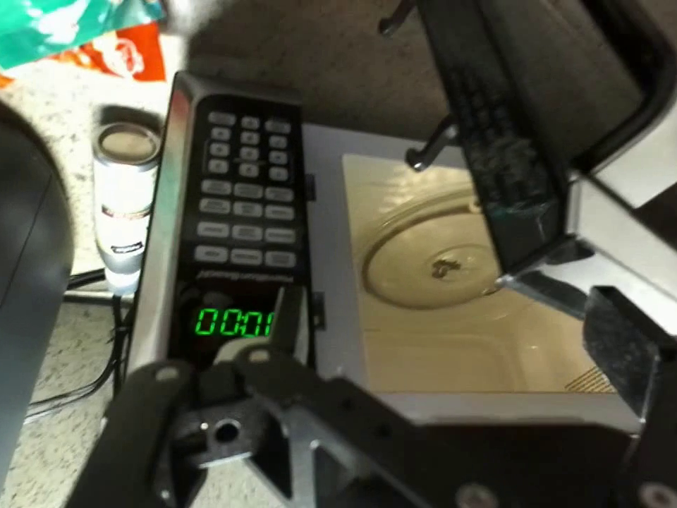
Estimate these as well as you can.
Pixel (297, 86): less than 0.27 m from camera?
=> No
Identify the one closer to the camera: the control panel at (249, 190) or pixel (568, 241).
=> Pixel (568, 241) is closest.
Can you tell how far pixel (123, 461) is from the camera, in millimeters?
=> Around 85 mm.
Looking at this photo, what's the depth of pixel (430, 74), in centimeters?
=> About 42.1 cm.
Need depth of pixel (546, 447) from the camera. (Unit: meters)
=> Maybe 0.089 m.
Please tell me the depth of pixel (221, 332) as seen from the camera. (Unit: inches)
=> The depth is 10.1 in.
